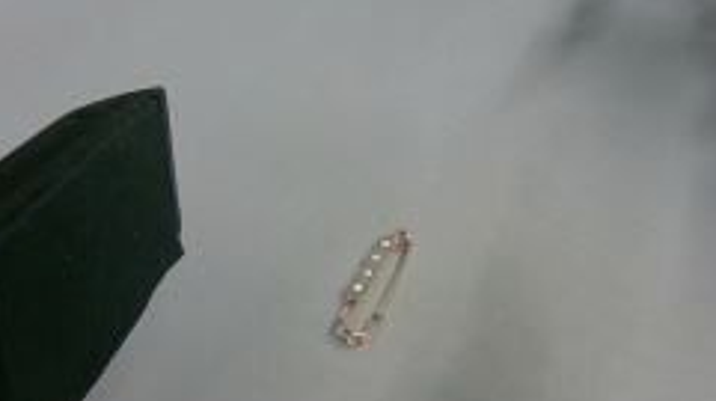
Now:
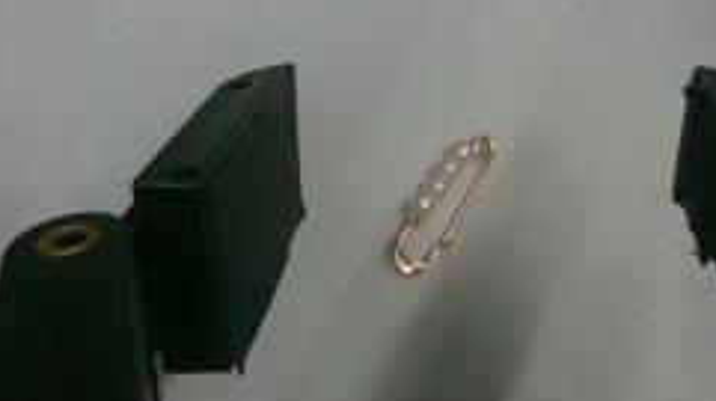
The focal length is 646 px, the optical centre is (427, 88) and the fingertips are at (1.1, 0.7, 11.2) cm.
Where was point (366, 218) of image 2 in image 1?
[313, 306]
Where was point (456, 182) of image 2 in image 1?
[382, 269]
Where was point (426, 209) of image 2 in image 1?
[359, 292]
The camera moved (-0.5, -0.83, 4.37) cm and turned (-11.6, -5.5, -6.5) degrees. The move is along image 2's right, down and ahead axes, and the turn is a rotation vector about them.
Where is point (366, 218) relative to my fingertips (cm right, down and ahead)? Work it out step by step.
Match in image 1: (313, 306)
Lens distortion: small
Without the rotation = (313, 306) rotated by (11.6, 5.5, 6.5) degrees = (364, 156)
Disparity in y = 156 - 218 = -62 px
Pixels from centre = 156 - 88 = 68 px
Depth = (focal length * move down - pixels from centre * move ahead) / disparity = (646 * (-0.83) - 68 * 4.37) / (-62) = (-536.18 - 297.16) / (-62) = -833.34 / (-62) = 13.4 cm
Right of the camera = (x - centre x) * depth / focal length = (366 - 427) * 13.4 / 646 = -1.3 cm
Down from the camera = (y - centre y) * depth / focal length = (218 - 88) * 13.4 / 646 = 2.7 cm
From the fingertips = (right, down, depth) - fingertips = (-1.3, 2.7, 13.4) - (1.1, 0.7, 11.2) = (-2.4, 2.0, 2.2) cm
Between the fingers? no
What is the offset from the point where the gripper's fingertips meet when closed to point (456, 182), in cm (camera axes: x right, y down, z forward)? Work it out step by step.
Match in image 1: (382, 269)
Lens distortion: small
Without the rotation = (382, 269) rotated by (11.6, 5.5, 6.5) degrees = (432, 131)
Disparity in y = 131 - 182 = -51 px
Pixels from centre = 131 - 88 = 43 px
Depth = (focal length * move down - pixels from centre * move ahead) / disparity = (646 * (-0.83) - 43 * 4.37) / (-51) = (-536.18 - 187.91) / (-51) = -724.09 / (-51) = 14.2 cm
Right of the camera = (x - centre x) * depth / focal length = (456 - 427) * 14.2 / 646 = 0.6 cm
Down from the camera = (y - centre y) * depth / focal length = (182 - 88) * 14.2 / 646 = 2.1 cm
From the fingertips = (right, down, depth) - fingertips = (0.6, 2.1, 14.2) - (1.1, 0.7, 11.2) = (-0.5, 1.4, 3.0) cm
Between the fingers? no
